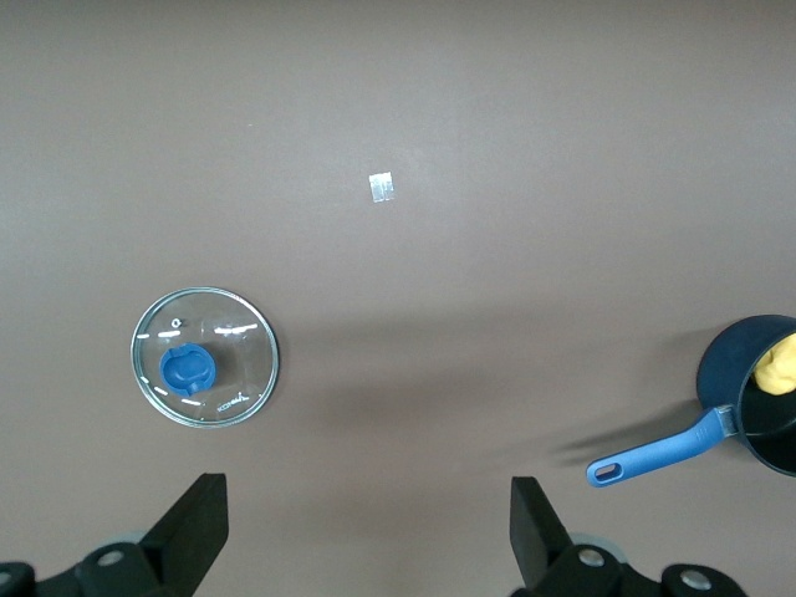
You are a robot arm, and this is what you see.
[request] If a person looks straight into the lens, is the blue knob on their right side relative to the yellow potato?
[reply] Yes.
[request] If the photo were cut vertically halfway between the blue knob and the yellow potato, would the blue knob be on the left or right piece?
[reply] Left.
